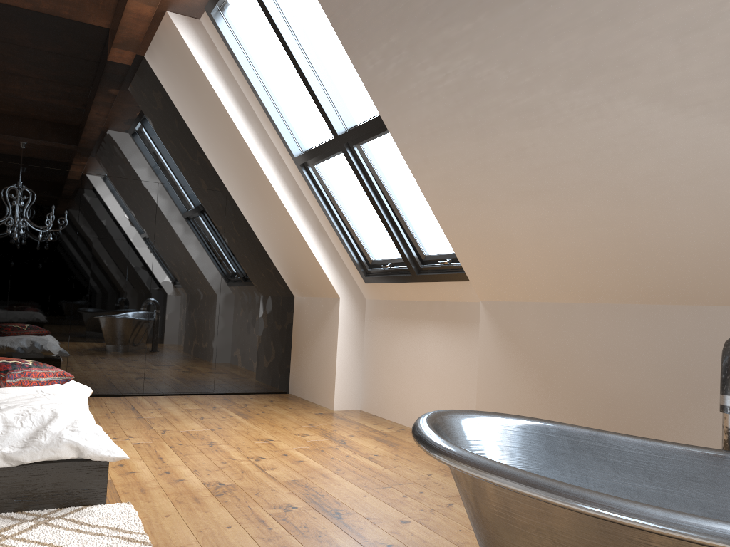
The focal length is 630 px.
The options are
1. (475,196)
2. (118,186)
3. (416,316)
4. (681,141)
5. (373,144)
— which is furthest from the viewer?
(118,186)

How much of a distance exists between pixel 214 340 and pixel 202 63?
261 centimetres

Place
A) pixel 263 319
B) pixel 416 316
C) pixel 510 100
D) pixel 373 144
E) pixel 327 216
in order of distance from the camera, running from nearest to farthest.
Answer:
pixel 510 100 < pixel 373 144 < pixel 416 316 < pixel 327 216 < pixel 263 319

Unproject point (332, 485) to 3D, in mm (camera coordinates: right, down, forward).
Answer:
(-166, 1088, 3242)

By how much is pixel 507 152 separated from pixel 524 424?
140 centimetres

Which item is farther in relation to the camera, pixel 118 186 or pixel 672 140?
pixel 118 186

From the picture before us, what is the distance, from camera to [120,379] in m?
5.79

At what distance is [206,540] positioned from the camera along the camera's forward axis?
2409 mm

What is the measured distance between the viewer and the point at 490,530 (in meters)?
1.61

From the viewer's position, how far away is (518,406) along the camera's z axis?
3525 mm

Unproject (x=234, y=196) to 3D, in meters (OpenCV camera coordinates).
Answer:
(-1.30, -0.77, 6.27)

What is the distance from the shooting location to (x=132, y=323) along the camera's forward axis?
585cm

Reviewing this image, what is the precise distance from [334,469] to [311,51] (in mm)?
2702

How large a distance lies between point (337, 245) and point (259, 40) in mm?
1804

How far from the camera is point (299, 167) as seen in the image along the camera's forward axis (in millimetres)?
5230

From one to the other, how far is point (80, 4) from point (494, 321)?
4400 millimetres

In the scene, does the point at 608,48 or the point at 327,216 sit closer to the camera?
the point at 608,48

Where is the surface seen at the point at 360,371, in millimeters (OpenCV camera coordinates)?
(-42, 888, 5724)

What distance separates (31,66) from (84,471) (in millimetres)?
4221

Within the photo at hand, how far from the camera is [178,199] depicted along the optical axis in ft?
19.9

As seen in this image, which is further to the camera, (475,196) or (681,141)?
(475,196)

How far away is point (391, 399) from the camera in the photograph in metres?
5.24

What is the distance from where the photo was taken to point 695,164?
2272mm
